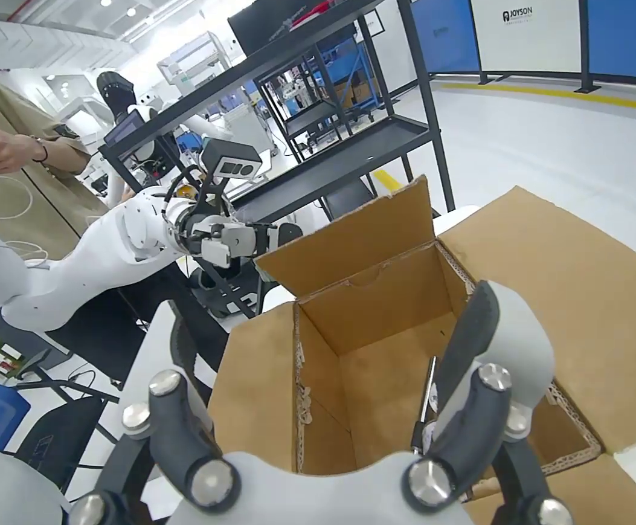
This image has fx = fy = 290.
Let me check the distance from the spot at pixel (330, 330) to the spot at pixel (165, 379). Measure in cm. 42.0 cm
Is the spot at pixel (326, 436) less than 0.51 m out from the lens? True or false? true
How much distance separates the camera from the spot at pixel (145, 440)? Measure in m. Around 0.075 m.
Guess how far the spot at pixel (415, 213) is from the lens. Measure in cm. Maybe 36.7 cm.
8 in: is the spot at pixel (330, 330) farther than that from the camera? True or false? true
